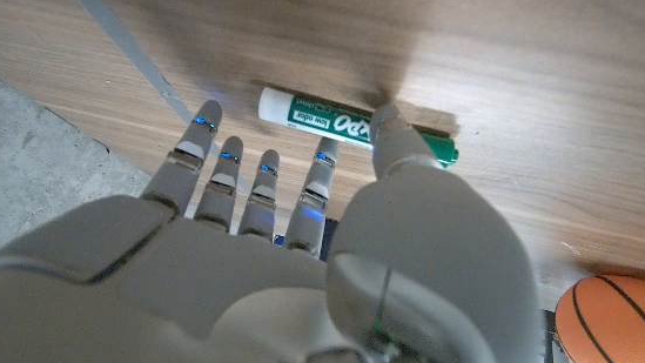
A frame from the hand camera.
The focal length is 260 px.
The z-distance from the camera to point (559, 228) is 241 mm.
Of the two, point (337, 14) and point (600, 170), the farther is point (600, 170).
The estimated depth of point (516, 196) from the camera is 208 mm.
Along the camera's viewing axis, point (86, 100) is 238 mm out.
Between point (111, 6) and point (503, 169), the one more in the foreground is point (111, 6).
